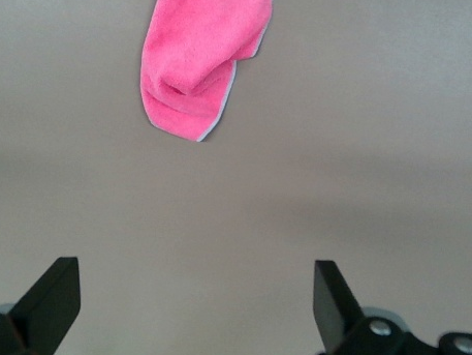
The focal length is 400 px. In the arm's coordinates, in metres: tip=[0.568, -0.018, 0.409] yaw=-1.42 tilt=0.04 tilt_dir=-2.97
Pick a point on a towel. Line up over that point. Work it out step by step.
Towel: pixel (209, 25)
Going straight down, the gripper lands at: (215, 119)
Gap right in the image: about -0.007 m
Gap up in the image: about 0.129 m
Image right, in the arm's axes = (cos(yaw), sin(yaw)) = (cos(-1.42), sin(-1.42)) = (0.150, -0.989)
Image up, in the arm's axes = (-sin(yaw), cos(yaw)) = (0.989, 0.150)
Move = gap right * image right + gap up * image up = -0.007 * (0.150, -0.989) + 0.129 * (0.989, 0.150) = (0.127, 0.026) m
Goal = tip + move = (0.568, -0.018) + (0.127, 0.026) = (0.695, 0.008) m
Distance to move = sqrt(0.127^2 + 0.026^2) = 0.130 m
Lined up before moving (within 0.02 m)? 0.130 >= 0.02, so no
